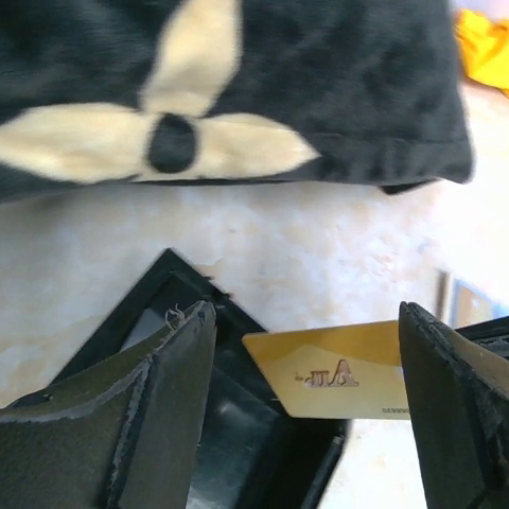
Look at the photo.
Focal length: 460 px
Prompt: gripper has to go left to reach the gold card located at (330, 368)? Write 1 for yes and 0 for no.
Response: 0

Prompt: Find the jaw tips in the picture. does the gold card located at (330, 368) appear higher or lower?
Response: lower

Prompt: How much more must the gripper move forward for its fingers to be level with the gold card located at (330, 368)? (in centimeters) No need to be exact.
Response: around 1 centimeter

